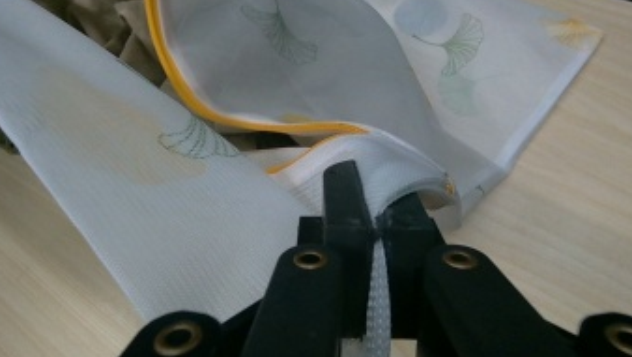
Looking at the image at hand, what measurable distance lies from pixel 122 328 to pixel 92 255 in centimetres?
7.0

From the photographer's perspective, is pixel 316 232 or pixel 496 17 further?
pixel 496 17

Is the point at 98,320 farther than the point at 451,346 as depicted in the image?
Yes

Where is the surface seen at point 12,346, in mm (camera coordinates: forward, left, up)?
(336, 247, -137)

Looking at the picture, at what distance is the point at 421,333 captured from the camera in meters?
0.07

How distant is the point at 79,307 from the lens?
0.34 metres

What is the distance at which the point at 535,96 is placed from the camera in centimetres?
32.8

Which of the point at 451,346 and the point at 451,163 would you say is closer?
the point at 451,346

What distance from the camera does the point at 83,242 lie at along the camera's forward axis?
355 millimetres

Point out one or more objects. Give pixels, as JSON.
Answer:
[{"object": "mesh", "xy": [126, 199]}]

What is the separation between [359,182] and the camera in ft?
0.34

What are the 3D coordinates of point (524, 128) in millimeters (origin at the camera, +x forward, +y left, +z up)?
(320, -168, 41)

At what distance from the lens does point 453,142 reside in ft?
1.07

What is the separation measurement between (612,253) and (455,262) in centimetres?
27.7

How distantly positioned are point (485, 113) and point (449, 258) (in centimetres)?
29.1

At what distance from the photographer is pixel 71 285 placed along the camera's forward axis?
34.3 centimetres

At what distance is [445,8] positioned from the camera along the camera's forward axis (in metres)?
0.37
